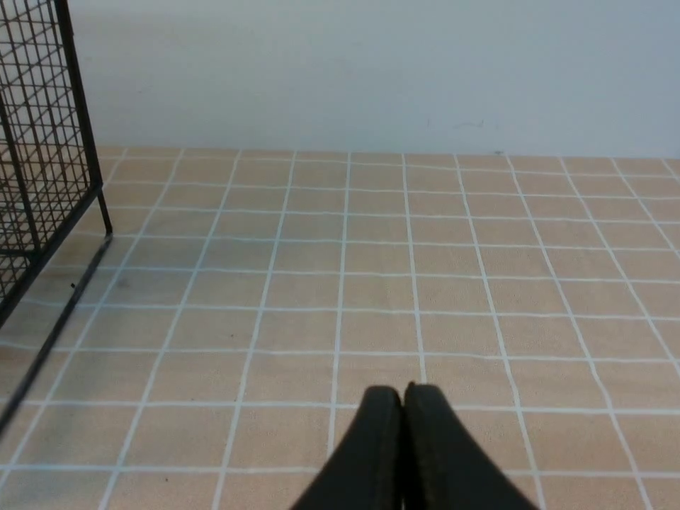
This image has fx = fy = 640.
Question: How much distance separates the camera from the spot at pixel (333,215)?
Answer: About 50.5 centimetres.

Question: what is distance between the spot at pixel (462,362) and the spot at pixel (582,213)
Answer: 20.7 centimetres or so.

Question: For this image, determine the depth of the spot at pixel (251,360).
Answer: Maybe 37.4 centimetres.

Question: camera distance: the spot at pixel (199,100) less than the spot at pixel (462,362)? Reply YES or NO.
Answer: NO

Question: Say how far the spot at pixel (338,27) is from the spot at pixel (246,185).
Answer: The distance is about 15.1 centimetres.

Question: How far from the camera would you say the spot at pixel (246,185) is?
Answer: 54.3 centimetres.

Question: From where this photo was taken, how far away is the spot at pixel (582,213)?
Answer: Approximately 50.6 centimetres.

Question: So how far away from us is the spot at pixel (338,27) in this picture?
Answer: Somewhere near 53.5 centimetres.

